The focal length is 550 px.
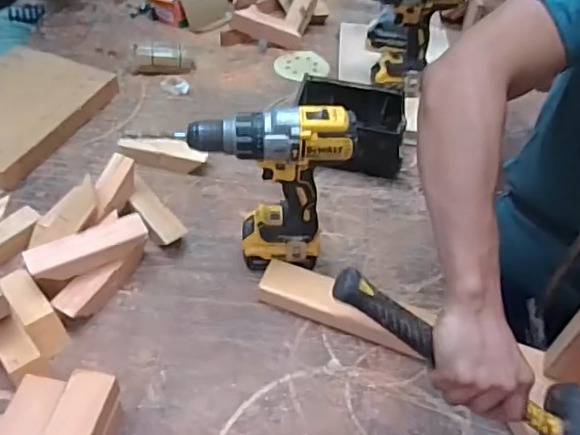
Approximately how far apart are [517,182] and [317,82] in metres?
0.380

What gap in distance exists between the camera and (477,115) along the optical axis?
21.85 inches

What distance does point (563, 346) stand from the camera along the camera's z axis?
0.666 meters

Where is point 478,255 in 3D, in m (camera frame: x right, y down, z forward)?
(0.182, 0.036, 0.544)

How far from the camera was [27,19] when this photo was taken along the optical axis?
4.458 feet

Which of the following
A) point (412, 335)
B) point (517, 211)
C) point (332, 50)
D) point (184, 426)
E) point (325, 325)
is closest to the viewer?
point (412, 335)

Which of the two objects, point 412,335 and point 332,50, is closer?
point 412,335

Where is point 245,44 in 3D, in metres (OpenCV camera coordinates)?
(-0.105, -0.405, 1.273)

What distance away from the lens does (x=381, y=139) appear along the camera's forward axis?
3.006 ft

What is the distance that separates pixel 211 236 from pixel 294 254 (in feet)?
0.491

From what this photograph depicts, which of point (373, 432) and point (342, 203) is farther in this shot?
point (342, 203)

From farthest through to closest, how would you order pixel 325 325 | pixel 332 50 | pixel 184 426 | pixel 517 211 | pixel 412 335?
1. pixel 332 50
2. pixel 517 211
3. pixel 325 325
4. pixel 184 426
5. pixel 412 335

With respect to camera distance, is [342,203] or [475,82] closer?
[475,82]

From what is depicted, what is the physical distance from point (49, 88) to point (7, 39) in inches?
19.51

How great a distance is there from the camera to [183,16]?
126.9 centimetres

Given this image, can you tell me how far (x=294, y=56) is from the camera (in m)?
1.238

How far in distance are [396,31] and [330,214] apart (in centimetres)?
50.5

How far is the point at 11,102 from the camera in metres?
0.989

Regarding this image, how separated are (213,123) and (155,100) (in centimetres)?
47.1

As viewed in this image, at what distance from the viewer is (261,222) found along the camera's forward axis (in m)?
0.782

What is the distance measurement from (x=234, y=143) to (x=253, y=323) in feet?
0.815

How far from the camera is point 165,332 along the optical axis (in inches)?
28.72

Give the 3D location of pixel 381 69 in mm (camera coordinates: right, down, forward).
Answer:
(180, -295, 1102)
